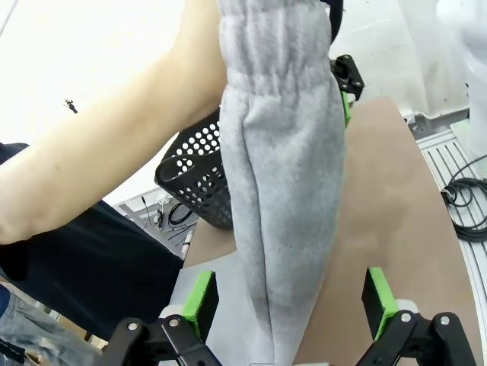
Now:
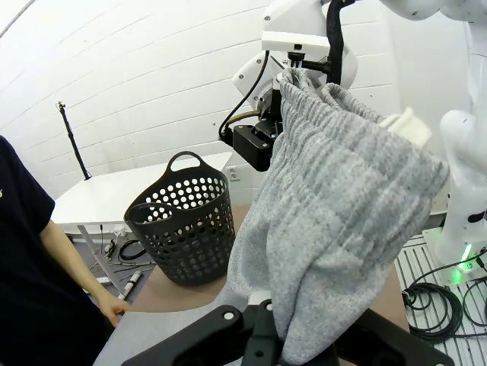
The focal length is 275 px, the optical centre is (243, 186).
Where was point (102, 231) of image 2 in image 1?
[146, 204]
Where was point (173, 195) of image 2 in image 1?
[196, 146]
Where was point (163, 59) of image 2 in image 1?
[152, 25]
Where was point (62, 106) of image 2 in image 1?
[70, 102]
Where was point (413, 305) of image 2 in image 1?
[455, 202]
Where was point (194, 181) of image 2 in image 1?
[212, 126]
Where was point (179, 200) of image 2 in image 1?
[204, 149]
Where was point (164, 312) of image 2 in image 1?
[215, 258]
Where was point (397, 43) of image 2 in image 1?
out of view
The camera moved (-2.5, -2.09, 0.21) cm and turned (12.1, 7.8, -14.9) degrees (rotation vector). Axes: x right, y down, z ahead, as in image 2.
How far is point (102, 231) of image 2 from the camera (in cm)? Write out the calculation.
Same point in image 1: (146, 204)
Lens distortion: too large to triangulate
Estimated depth ≈ 259.0 cm
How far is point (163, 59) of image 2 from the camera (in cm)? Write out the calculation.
Same point in image 1: (152, 25)
Lens distortion: too large to triangulate
Estimated depth ≈ 160.6 cm
